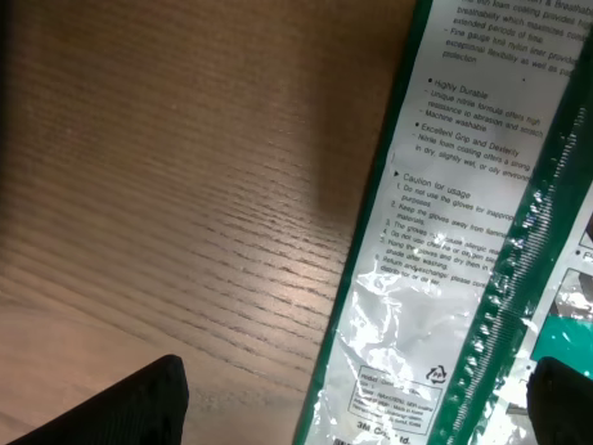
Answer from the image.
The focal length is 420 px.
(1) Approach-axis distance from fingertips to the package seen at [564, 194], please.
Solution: About 0.064 m.
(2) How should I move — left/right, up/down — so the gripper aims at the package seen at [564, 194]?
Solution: Right by 0.073 m; up by 0.021 m.
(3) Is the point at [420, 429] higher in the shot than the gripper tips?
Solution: No.
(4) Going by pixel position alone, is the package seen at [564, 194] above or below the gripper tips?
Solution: Above.
